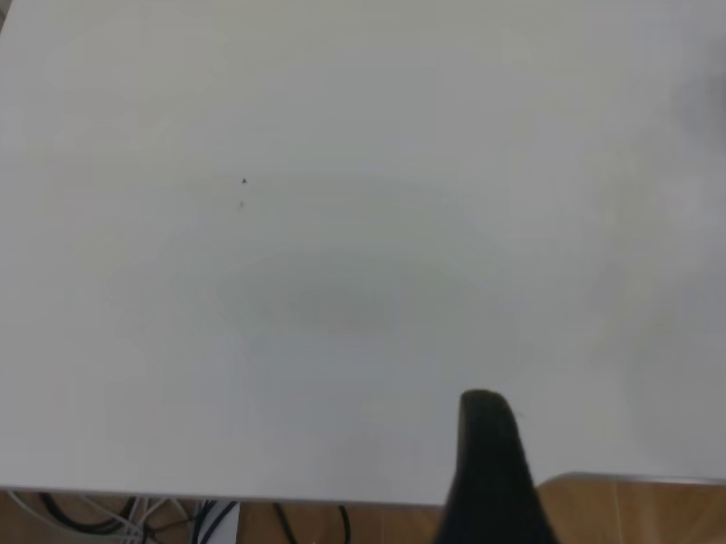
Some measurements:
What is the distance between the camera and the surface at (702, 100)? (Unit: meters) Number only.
0.602
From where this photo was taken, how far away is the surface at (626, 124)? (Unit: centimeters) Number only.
58.7
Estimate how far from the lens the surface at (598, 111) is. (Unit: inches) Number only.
23.3
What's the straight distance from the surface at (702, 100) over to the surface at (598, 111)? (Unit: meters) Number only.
0.090
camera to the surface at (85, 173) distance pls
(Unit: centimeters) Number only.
54.5
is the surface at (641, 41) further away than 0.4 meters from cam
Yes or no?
Yes.
